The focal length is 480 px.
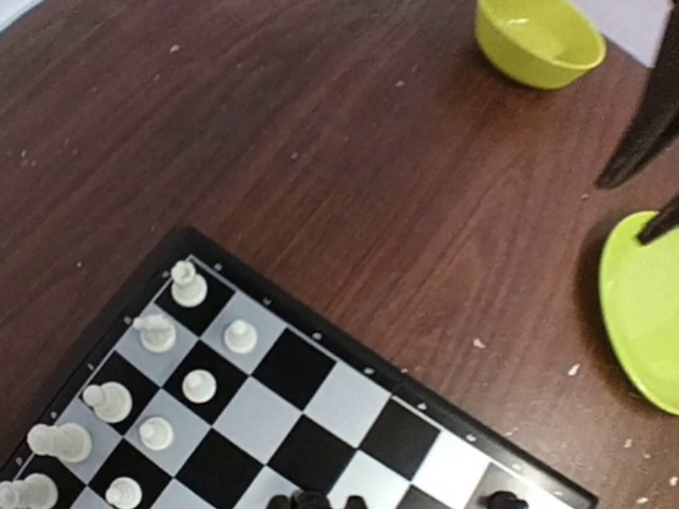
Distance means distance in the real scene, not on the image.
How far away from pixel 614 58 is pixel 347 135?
32.3 cm

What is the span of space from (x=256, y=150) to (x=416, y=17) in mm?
201

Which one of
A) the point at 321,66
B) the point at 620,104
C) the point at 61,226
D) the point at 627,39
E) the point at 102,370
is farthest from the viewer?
the point at 627,39

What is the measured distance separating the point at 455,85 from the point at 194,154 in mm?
203

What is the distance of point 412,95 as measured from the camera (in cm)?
34.3

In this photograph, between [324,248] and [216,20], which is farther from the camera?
[216,20]

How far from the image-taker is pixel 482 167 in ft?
1.07

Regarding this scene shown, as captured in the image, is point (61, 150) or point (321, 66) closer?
point (61, 150)

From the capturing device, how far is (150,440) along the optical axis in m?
0.20

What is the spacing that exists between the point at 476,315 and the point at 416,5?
0.929 feet

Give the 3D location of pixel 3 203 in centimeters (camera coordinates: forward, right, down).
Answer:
(26.2, -21.7, -3.5)

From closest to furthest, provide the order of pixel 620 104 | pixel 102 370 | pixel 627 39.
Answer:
pixel 102 370 → pixel 620 104 → pixel 627 39

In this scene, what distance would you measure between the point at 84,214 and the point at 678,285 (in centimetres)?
41.8

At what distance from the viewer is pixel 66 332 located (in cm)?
23.8

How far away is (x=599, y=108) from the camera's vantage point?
37.8cm

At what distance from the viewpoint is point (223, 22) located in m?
0.35

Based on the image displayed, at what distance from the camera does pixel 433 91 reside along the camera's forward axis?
349 millimetres

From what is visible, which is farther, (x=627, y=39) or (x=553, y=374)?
(x=627, y=39)

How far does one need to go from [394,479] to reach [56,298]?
0.687 ft

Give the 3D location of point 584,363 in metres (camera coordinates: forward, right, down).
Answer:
(0.278, 0.157, 0.068)

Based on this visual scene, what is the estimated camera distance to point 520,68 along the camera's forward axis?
1.119ft

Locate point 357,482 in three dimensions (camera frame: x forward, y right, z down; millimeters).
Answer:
(216, 10, 109)

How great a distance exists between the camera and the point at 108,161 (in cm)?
28.5
